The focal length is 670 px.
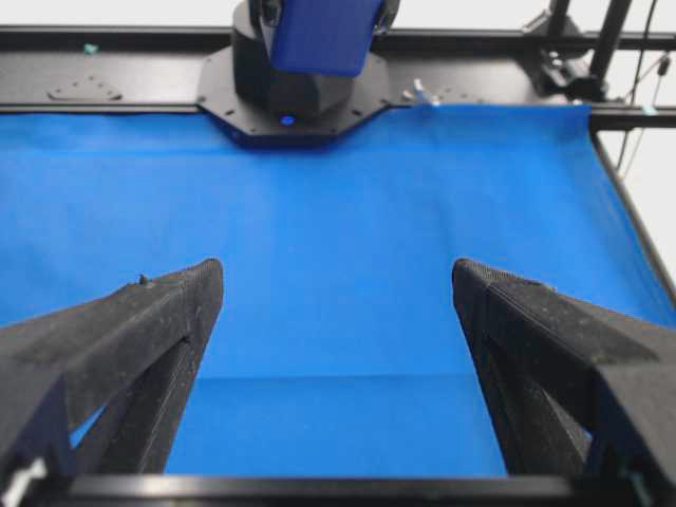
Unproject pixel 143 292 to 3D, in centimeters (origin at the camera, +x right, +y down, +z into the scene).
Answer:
(-3.6, 0.9, 13.3)

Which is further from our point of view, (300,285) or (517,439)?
(300,285)

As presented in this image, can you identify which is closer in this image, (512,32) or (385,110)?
(385,110)

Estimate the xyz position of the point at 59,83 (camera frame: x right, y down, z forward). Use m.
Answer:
(-0.300, -0.185, 0.752)

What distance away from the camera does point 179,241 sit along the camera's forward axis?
0.583 meters

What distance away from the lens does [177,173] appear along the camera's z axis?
2.108ft

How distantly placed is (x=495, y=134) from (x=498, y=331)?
0.596 m

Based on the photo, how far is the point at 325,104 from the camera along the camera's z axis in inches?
26.66

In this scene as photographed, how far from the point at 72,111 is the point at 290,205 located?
0.870 ft

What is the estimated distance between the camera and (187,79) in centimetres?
76.5

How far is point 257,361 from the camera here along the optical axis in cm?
49.7

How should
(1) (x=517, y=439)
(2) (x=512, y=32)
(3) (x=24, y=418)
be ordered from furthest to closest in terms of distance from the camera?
(2) (x=512, y=32), (1) (x=517, y=439), (3) (x=24, y=418)

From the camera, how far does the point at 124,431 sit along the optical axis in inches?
5.09

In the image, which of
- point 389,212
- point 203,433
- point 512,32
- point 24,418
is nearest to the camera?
point 24,418

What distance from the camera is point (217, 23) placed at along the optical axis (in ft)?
2.762

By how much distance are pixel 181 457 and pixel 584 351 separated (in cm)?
39.0

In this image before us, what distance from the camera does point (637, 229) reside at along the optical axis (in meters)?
0.601

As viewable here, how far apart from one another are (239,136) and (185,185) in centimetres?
7.7

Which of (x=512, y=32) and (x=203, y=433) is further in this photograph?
(x=512, y=32)

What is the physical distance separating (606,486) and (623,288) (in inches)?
20.37

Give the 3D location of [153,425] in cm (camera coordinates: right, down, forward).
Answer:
(-3.4, 3.4, 13.0)

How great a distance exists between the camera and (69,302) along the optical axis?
1.751 ft

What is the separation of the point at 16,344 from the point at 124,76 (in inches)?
28.40
